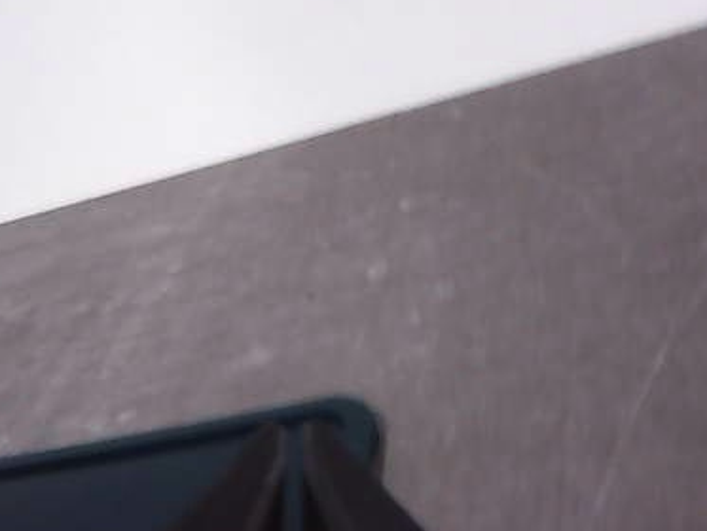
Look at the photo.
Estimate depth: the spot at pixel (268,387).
424 mm
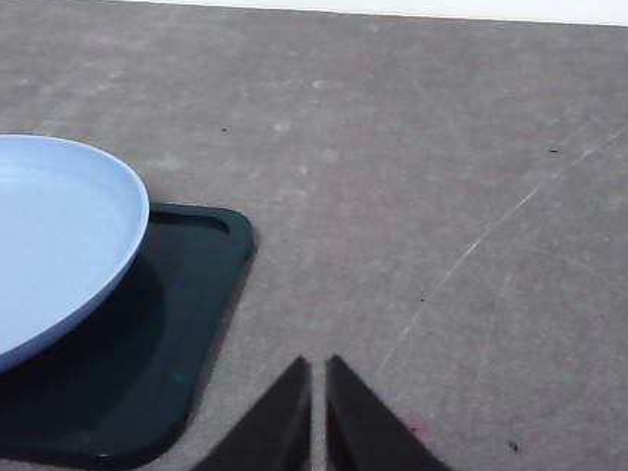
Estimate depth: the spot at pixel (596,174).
428 mm
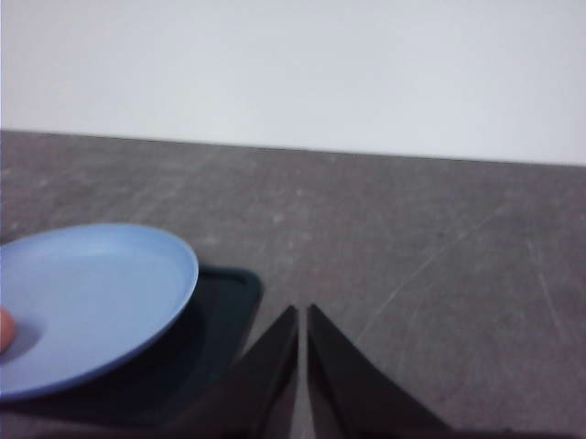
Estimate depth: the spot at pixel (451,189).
593 mm
